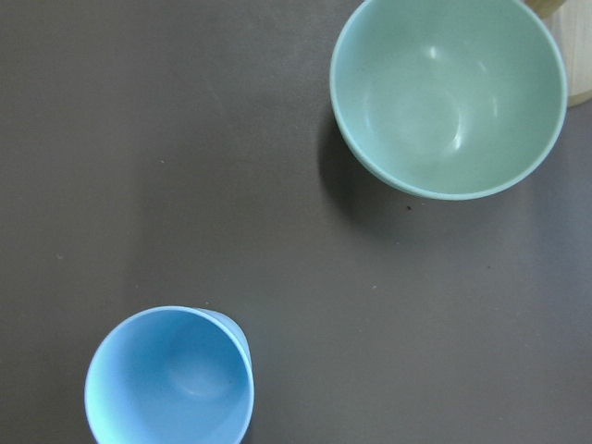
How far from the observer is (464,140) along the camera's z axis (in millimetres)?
283

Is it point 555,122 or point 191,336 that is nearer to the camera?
point 555,122

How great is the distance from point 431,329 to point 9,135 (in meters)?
0.312

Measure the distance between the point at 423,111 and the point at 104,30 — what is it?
22.9 cm

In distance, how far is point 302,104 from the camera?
296mm

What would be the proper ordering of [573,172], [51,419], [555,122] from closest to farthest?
[555,122] < [51,419] < [573,172]

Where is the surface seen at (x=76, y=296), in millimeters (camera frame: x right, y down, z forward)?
(-144, 50, 279)

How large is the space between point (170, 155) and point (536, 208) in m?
0.251

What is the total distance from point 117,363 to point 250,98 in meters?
0.186

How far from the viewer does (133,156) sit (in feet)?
0.952

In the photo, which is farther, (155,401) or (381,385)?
(381,385)

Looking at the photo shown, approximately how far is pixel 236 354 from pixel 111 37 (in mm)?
235

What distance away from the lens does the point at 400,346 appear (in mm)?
279

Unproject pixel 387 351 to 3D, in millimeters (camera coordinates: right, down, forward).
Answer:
(59, 85, 279)

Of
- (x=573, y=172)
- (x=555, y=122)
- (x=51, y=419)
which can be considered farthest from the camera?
(x=573, y=172)

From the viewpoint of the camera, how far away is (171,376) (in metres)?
0.272

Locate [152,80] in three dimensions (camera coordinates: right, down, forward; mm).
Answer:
(-100, -98, 296)

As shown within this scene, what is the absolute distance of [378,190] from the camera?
11.44 inches

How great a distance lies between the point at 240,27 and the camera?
302mm

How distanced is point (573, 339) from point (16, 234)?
0.376 metres

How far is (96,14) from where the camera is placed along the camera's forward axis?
30.1 centimetres

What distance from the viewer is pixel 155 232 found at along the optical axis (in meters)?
0.285

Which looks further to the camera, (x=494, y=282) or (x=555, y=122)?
(x=494, y=282)
